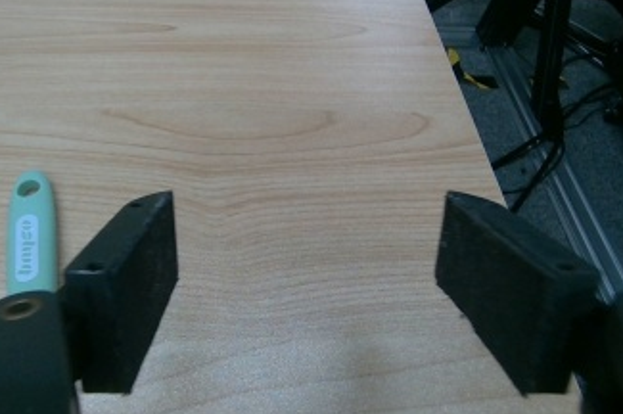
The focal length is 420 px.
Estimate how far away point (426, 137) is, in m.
0.177
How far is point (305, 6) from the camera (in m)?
0.223
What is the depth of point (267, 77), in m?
0.192
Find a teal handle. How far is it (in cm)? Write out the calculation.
Position in the image: (33, 215)
Opposite edges: (8, 232), (54, 232)
Apparent size = 54 - 8 = 46 px
True size ≈ 1.5 cm
Distance = focal length * true size / apparent size = 420 * 1.5 / 46 = 13.7 cm
